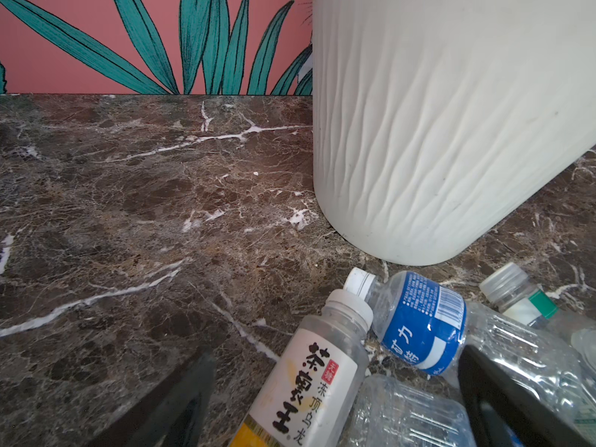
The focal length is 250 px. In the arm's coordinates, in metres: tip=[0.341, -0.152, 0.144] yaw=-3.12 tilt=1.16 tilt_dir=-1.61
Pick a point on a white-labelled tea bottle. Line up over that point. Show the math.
White-labelled tea bottle: pixel (309, 395)
Where the gripper would land: (315, 388)
Offset right in the picture ≈ -0.003 m
Offset up in the picture ≈ -0.003 m
Picture right, in the arm's axes = (cos(yaw), sin(yaw)) = (cos(-3.12), sin(-3.12)) = (-1.000, -0.022)
Picture up, in the arm's axes = (-sin(yaw), cos(yaw)) = (0.022, -1.000)
Move = offset right * picture right + offset up * picture up = -0.003 * (-1.000, -0.022) + (-0.003) * (0.022, -1.000) = (0.003, 0.003) m
Goal = tip + move = (0.341, -0.152) + (0.003, 0.003) = (0.344, -0.149) m
Distance to move = sqrt(0.003^2 + 0.003^2) = 0.004 m
Lined up before moving (within 0.02 m)? 0.004 < 0.02, so yes
